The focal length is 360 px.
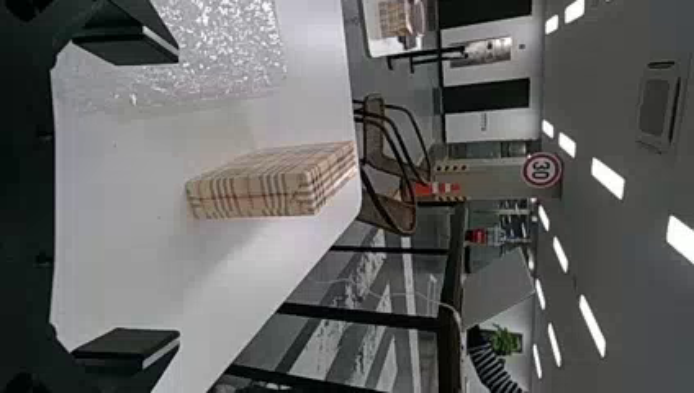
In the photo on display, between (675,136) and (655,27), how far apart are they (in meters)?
1.206

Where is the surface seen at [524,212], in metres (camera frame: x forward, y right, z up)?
(10.320, 5.008, -0.500)

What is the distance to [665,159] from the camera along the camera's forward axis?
335.0 centimetres

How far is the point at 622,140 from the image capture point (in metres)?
4.302

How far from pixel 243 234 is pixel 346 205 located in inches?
10.62

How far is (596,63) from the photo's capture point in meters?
5.187

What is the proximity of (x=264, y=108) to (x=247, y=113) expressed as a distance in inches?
1.28

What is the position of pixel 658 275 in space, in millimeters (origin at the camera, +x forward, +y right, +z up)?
(3546, 3080, -816)

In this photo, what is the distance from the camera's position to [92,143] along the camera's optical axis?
0.225m

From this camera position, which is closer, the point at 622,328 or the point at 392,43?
the point at 392,43

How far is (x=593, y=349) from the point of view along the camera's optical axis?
17.744 ft

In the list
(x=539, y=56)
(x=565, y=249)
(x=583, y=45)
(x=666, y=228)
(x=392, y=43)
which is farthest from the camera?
(x=539, y=56)

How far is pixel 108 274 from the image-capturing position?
0.234 metres

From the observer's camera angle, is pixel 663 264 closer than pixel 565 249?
Yes

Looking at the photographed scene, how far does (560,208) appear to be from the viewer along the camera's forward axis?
24.404 ft

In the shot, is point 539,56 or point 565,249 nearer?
point 565,249

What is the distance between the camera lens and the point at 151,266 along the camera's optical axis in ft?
0.862

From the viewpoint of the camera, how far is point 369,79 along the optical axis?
3.801 m

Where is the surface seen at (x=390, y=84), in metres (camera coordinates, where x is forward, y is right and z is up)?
(4.716, 0.500, 1.469)

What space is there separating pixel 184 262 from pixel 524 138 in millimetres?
10752

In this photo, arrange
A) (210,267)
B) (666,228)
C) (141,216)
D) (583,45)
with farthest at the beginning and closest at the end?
1. (583,45)
2. (666,228)
3. (210,267)
4. (141,216)

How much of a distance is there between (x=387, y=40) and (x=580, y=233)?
6205 mm

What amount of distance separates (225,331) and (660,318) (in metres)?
4.664
